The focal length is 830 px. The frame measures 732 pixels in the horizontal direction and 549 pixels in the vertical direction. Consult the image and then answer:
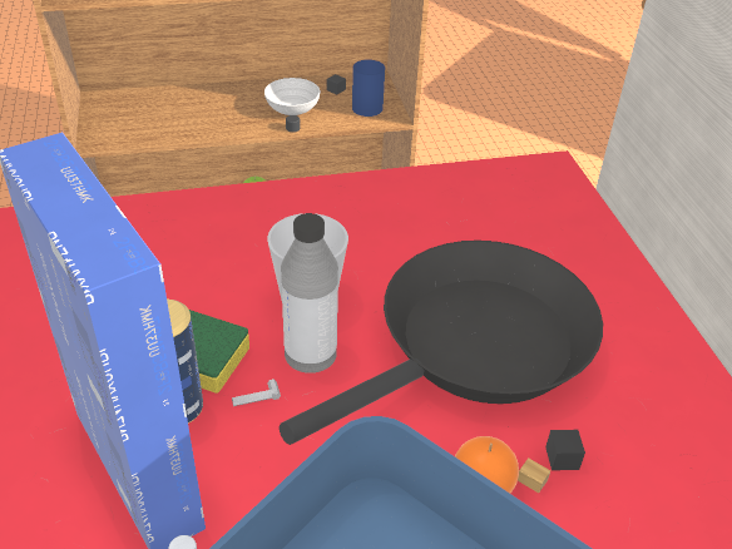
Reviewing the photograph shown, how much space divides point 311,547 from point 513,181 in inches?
24.84

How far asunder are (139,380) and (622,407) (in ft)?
1.71

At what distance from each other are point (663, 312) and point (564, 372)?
0.17 metres

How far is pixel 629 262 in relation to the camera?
1055 millimetres

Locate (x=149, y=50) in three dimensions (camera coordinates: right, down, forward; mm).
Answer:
(-480, -496, 1837)

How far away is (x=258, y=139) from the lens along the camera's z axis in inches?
69.00

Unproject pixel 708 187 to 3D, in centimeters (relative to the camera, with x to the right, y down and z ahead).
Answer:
(42.4, -10.8, 103.2)

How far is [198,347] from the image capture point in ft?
2.88

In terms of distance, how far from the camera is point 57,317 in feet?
2.26

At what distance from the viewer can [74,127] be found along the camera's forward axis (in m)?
1.72

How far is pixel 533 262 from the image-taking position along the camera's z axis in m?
0.99

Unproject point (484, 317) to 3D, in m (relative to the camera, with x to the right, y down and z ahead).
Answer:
(0.137, 0.050, 0.965)

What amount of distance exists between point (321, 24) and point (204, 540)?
4.569 feet

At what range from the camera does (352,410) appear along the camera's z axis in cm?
79.6

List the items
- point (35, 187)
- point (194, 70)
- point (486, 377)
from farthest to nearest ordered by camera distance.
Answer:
point (194, 70) > point (486, 377) > point (35, 187)

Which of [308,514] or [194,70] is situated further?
[194,70]

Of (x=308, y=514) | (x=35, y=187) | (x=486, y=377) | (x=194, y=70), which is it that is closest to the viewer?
(x=35, y=187)

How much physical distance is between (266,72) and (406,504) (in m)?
1.37

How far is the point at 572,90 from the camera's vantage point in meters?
2.61

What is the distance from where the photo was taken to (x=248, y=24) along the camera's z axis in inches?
72.61

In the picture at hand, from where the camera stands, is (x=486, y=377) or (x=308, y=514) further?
(x=486, y=377)

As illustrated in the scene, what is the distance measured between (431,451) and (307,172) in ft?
4.90
